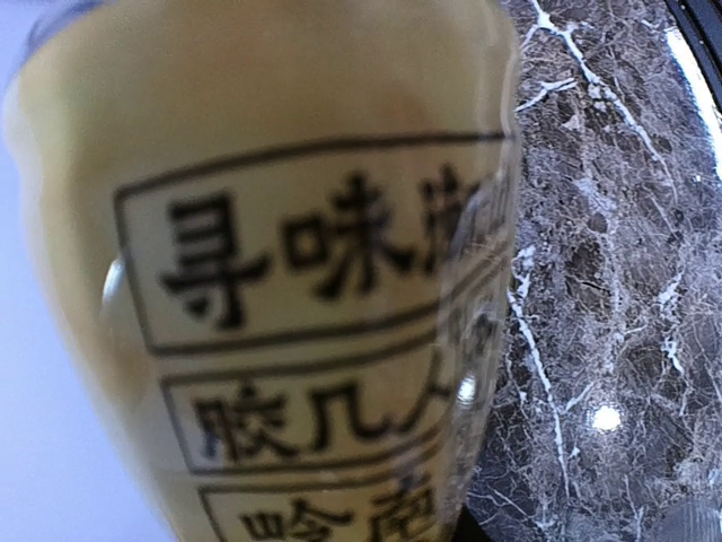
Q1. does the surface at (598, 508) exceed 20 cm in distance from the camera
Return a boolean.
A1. true

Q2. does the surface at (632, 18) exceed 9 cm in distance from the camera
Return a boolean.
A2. true

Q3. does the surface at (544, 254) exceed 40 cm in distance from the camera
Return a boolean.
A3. false

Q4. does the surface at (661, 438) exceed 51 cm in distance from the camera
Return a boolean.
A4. false

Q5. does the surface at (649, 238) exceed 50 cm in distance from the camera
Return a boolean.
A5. false

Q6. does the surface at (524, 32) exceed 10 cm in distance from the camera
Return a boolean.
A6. true

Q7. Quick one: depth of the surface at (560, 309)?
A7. 28.4 cm

